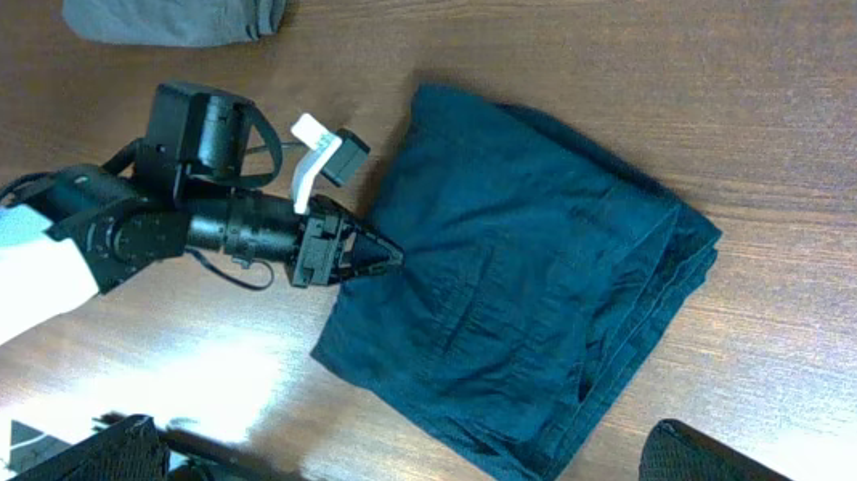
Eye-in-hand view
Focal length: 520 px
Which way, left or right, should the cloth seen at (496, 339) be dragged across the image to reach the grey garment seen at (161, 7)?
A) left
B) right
A)
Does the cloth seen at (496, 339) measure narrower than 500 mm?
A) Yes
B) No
A)
